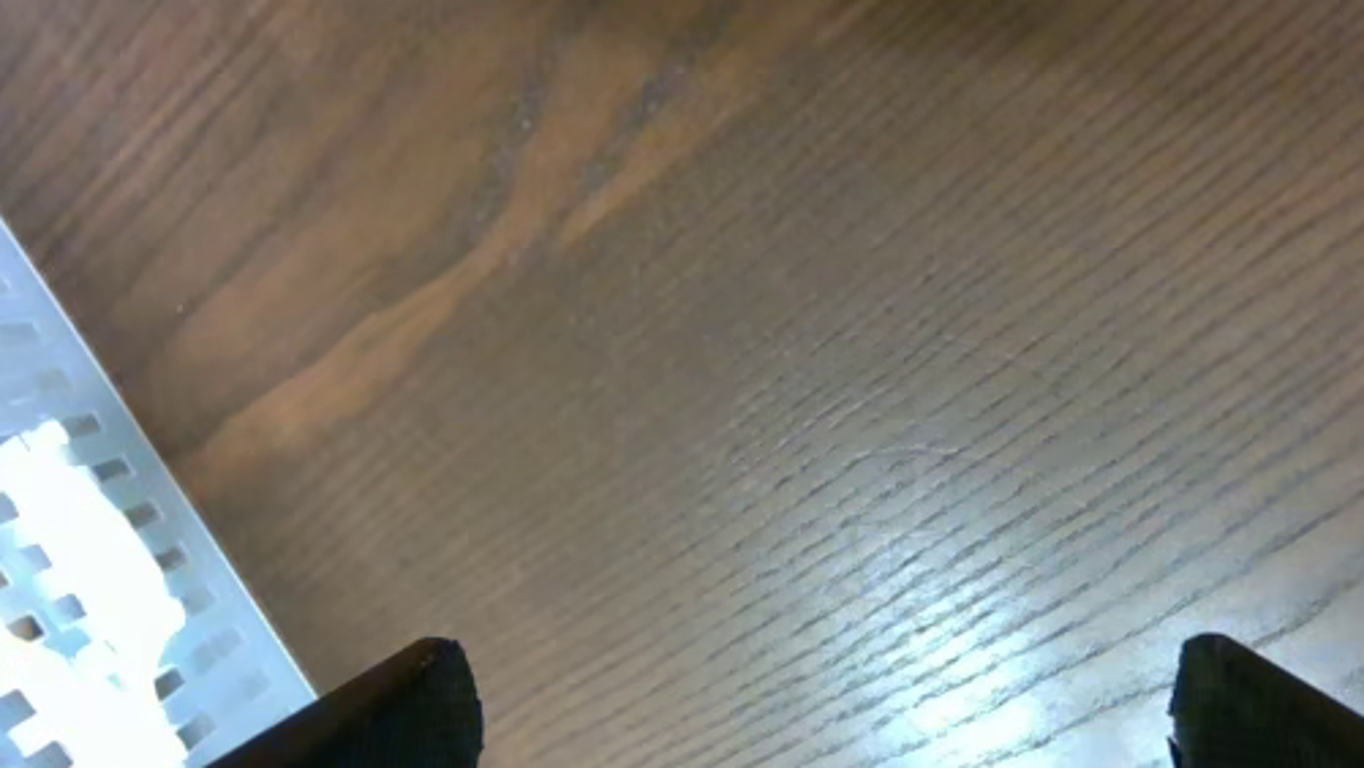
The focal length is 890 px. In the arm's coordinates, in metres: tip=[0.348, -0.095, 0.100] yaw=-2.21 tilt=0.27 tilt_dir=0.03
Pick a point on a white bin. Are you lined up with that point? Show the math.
White bin: at (58, 578)
Where the gripper would land: (893, 435)
Gap right in the picture ≈ -0.195 m
Gap up in the picture ≈ -0.036 m
Picture right, in the arm's axes = (cos(yaw), sin(yaw)) = (cos(-2.21), sin(-2.21)) = (-0.597, -0.803)
Picture up, in the arm's axes = (-sin(yaw), cos(yaw)) = (0.803, -0.597)
Move = gap right × picture right + gap up × picture up = -0.195 × (-0.597, -0.803) + (-0.036) × (0.803, -0.597) = (0.088, 0.178) m
Target = tip + move = (0.348, -0.095) + (0.088, 0.178) = (0.436, 0.083) m
Distance to move = √(0.088² + 0.178²) = 0.199 m
Lined up (within 0.02 m)? 0.199 ≥ 0.02, so no
